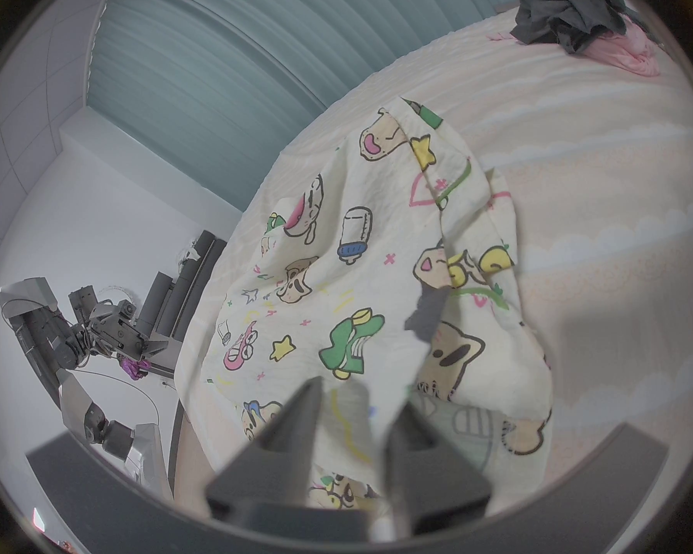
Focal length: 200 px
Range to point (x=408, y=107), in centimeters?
9.1
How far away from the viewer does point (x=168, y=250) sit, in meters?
1.635
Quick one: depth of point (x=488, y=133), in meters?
0.131
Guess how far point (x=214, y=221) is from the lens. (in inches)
77.4
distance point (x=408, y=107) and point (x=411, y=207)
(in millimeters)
60
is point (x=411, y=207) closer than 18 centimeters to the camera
Yes
